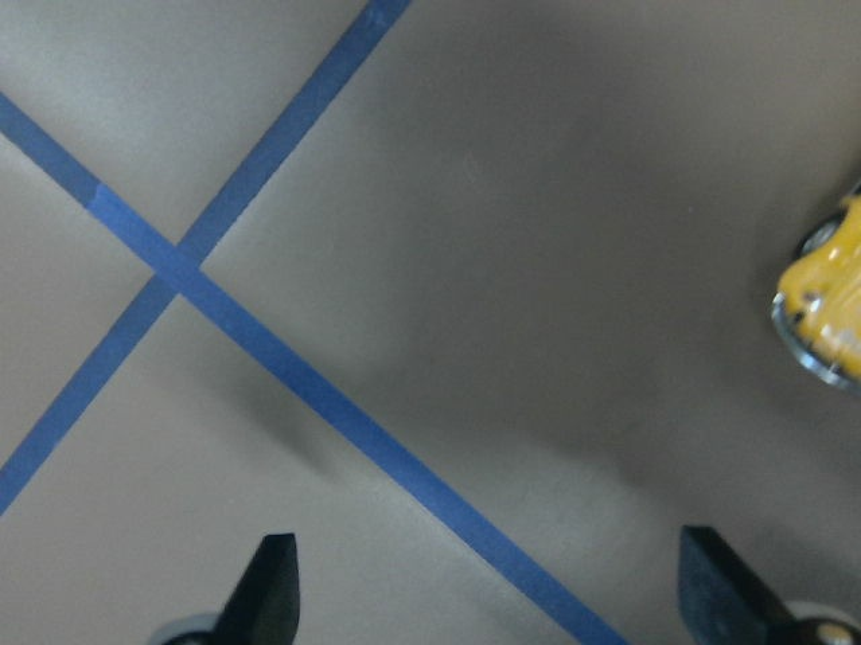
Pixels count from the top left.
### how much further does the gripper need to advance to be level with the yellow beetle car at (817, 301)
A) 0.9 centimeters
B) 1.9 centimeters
A

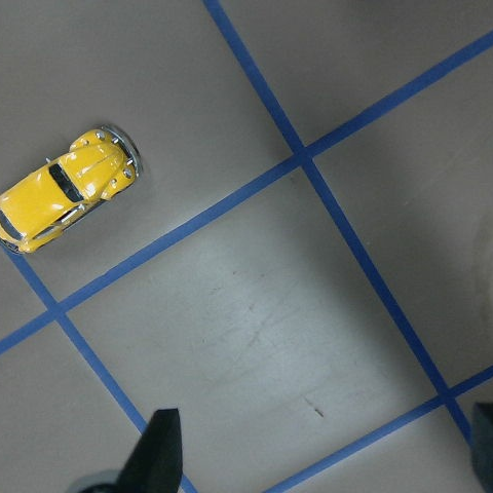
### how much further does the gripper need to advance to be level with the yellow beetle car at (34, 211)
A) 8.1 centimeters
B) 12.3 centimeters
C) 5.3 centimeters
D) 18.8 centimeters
D

